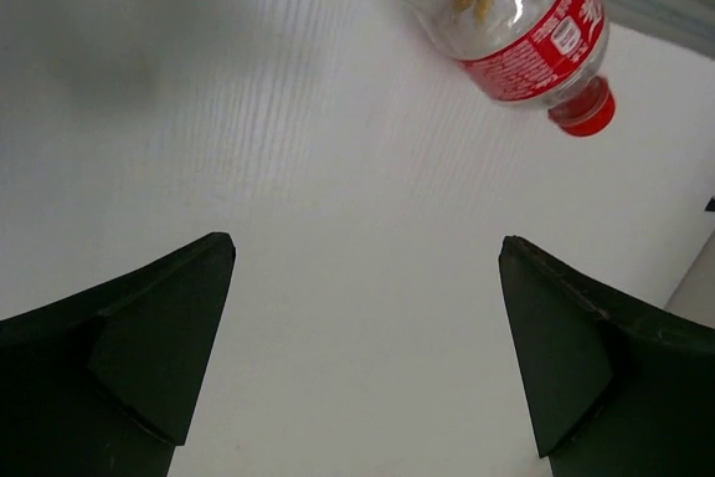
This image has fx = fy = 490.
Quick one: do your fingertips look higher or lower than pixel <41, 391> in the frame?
higher
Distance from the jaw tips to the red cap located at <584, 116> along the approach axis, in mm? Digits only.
97
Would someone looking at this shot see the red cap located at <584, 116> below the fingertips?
no
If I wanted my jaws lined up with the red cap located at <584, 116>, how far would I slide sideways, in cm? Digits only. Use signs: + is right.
+10.5
